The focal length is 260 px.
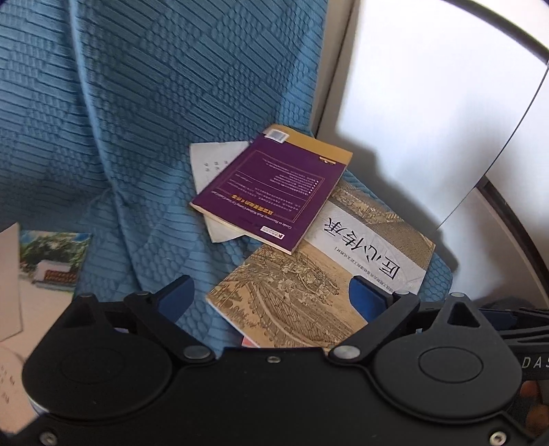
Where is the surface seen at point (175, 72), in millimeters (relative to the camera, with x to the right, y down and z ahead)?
(-149, -220, 332)

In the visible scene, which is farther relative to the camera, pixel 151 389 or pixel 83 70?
pixel 83 70

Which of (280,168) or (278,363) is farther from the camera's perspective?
(280,168)

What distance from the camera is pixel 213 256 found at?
12.74 inches

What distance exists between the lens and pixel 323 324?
10.45 inches

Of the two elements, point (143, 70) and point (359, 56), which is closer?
point (143, 70)

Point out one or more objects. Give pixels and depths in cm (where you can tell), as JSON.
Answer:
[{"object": "white title band", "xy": [360, 240]}, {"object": "picture postcard", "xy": [51, 260], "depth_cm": 27.8}, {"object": "blue quilted seat cushion", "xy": [137, 103], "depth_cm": 32.5}, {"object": "purple paperback", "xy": [271, 192]}, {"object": "white sheet", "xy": [209, 161], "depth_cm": 42.6}]

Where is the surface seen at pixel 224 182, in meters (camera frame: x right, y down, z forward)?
(-0.077, -0.057, 0.397)

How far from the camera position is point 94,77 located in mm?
251

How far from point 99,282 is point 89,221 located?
110 millimetres

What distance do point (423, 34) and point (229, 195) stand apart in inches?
16.27

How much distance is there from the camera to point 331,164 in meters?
0.416

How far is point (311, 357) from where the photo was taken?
6.1cm

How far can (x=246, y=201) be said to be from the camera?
1.229 ft

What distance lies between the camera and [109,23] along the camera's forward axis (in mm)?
215

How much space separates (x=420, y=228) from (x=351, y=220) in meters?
0.186

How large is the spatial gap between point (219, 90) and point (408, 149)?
0.348 meters

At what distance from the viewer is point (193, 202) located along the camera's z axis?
368 millimetres
